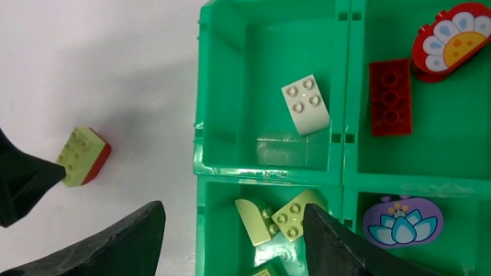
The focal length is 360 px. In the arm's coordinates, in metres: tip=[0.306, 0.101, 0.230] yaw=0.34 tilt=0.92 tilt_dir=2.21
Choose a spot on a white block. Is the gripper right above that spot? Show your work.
White block: at (304, 99)
Spot straight below the gripper: (300, 188)
Offset right in the picture ≈ -0.009 m
Offset up in the picture ≈ 0.075 m
Picture right, in the arm's axes = (cos(yaw), sin(yaw)) = (cos(0.34), sin(0.34)) = (0.943, 0.333)
Picture up, in the arm's axes = (-sin(yaw), cos(yaw)) = (-0.333, 0.943)
Move = offset right × picture right + offset up × picture up = -0.009 × (0.943, 0.333) + 0.075 × (-0.333, 0.943) = (-0.033, 0.068) m
Goal = tip + move = (0.306, 0.101) + (-0.033, 0.068) = (0.273, 0.169) m
Length of the move = √((-0.033)² + 0.068²) = 0.076 m
Lined up (within 0.02 m)? 0.076 ≥ 0.02, so no
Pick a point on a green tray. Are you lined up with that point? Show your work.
Green tray: at (267, 35)
Spot straight below the gripper: (300, 188)
Offset right in the picture ≈ -0.051 m
Offset up in the picture ≈ 0.144 m
Picture right, in the arm's axes = (cos(yaw), sin(yaw)) = (cos(0.34), sin(0.34)) = (0.943, 0.333)
Picture up, in the arm's axes = (-sin(yaw), cos(yaw)) = (-0.333, 0.943)
Move = offset right × picture right + offset up × picture up = -0.051 × (0.943, 0.333) + 0.144 × (-0.333, 0.943) = (-0.096, 0.119) m
Goal = tip + move = (0.306, 0.101) + (-0.096, 0.119) = (0.210, 0.220) m
Length of the move = √((-0.096)² + 0.119²) = 0.153 m
Lined up (within 0.02 m)? 0.153 ≥ 0.02, so no
